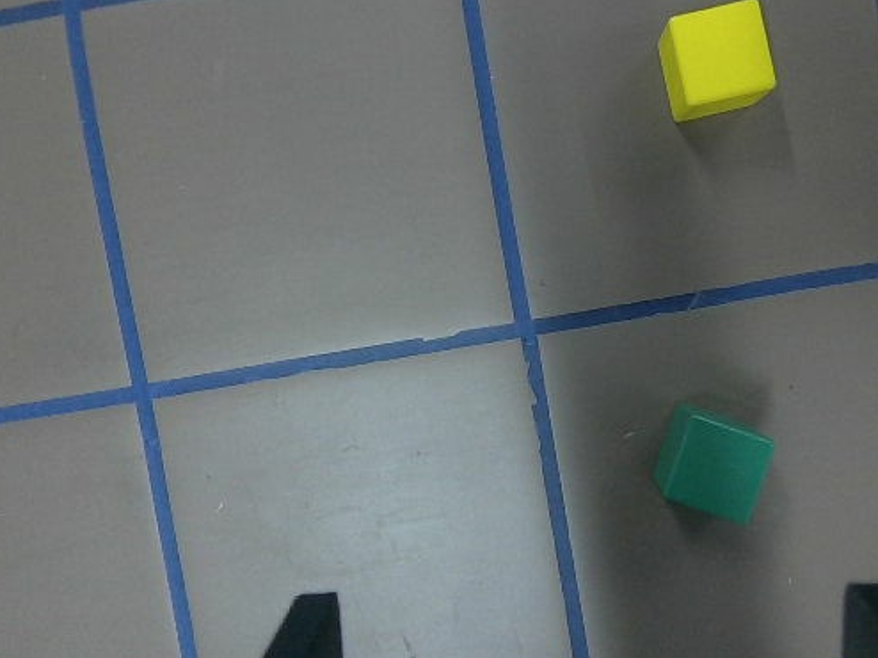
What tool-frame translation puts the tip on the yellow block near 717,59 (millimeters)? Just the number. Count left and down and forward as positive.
(-90, -160, 304)
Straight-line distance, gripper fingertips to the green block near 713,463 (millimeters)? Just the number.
305
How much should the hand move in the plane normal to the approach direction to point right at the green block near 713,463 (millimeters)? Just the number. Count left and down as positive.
(-90, 58)
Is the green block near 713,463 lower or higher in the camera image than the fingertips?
higher
